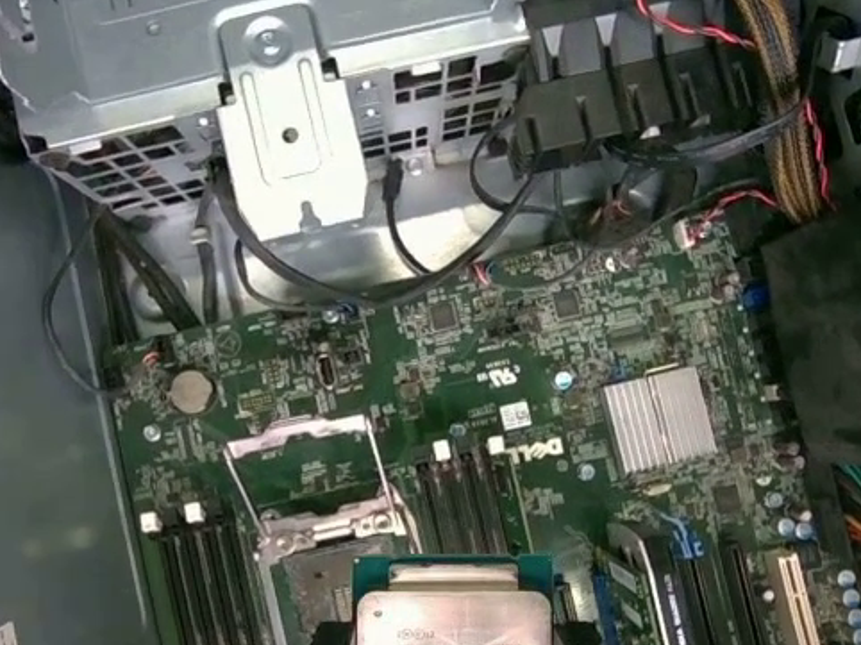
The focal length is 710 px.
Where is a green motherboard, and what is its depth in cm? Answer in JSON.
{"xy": [490, 402], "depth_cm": 33.2}
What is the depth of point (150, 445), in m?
0.33
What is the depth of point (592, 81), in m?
0.26
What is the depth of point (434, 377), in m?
0.33
